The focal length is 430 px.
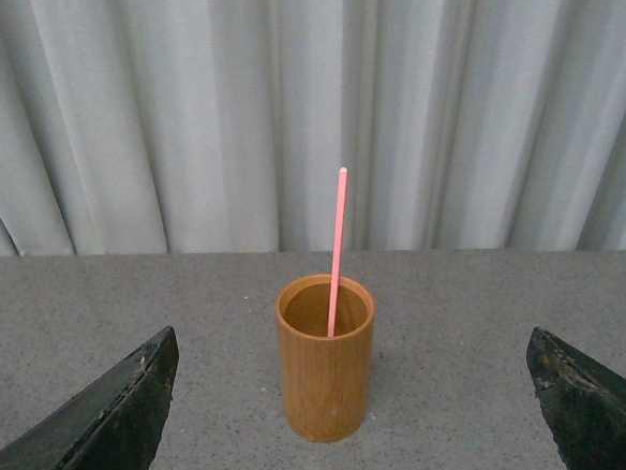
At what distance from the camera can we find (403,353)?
0.468 metres

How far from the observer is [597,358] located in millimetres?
463

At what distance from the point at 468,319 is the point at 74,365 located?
452 mm

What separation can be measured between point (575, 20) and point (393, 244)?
0.376 metres

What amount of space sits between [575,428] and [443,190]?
24.32 inches

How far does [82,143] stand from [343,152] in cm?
33.9

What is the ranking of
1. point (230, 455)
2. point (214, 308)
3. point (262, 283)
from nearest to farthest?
point (230, 455)
point (214, 308)
point (262, 283)

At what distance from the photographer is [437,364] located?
0.454 meters

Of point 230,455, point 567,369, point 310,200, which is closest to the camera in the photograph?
point 567,369

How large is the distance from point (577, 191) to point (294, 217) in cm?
41.8

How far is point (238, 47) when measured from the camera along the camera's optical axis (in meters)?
0.499

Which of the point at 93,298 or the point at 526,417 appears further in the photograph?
the point at 93,298

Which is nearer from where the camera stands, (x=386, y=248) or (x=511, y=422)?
(x=511, y=422)

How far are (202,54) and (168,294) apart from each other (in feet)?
0.986

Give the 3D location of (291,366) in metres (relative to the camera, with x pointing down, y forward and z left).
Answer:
(0.105, 0.338, 0.017)

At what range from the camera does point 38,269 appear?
0.602 metres

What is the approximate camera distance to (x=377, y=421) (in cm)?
39.3

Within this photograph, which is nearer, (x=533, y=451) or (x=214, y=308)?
(x=533, y=451)

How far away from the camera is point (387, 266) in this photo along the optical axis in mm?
617

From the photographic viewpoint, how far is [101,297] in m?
0.551

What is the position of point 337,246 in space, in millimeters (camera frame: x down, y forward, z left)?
(10, 362, -20)

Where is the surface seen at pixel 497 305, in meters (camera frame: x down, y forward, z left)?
(0.089, 0.539, -0.234)

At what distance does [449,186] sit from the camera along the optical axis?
0.669 metres
